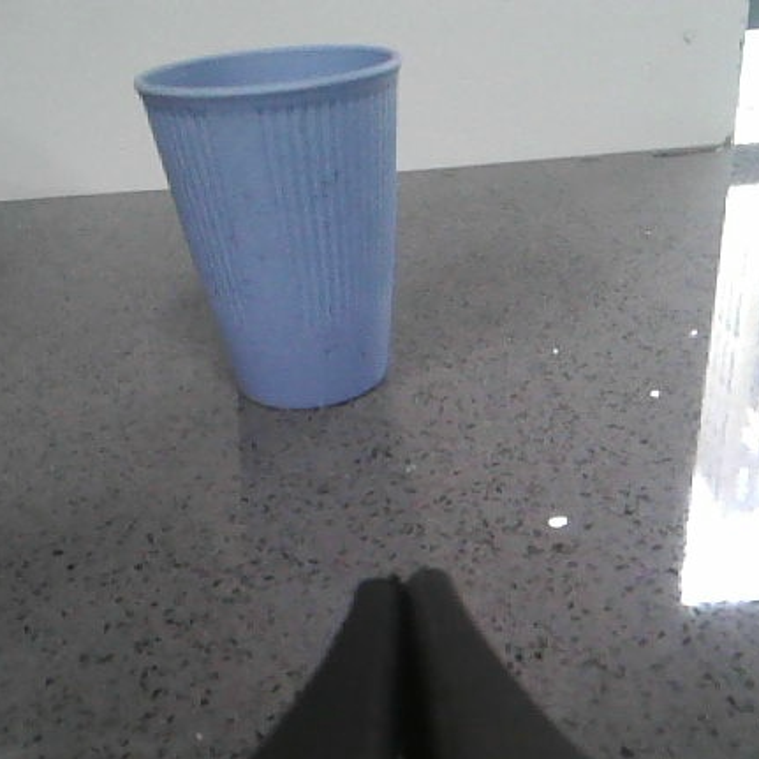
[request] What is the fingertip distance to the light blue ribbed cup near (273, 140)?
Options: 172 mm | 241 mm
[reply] 172 mm
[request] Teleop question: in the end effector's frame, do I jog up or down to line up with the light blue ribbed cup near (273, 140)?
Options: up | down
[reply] up
